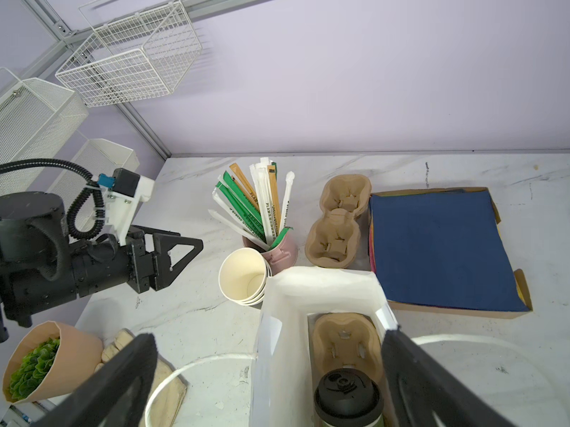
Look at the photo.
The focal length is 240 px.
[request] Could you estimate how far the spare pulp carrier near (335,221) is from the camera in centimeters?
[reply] 51.2
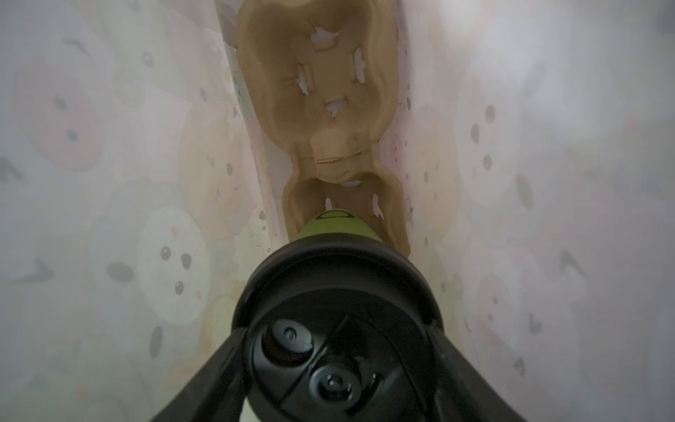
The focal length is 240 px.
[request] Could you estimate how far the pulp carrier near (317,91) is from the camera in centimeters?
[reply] 18.5
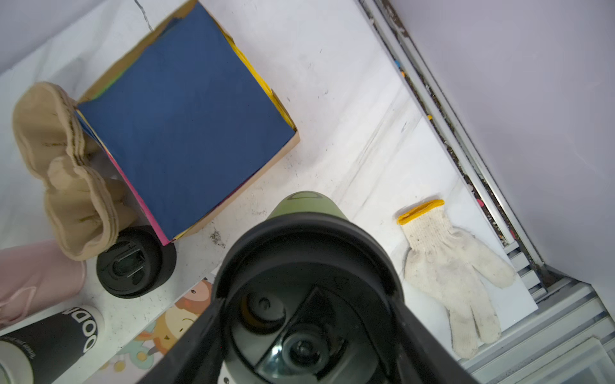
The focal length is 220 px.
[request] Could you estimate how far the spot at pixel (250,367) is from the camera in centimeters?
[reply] 7.8
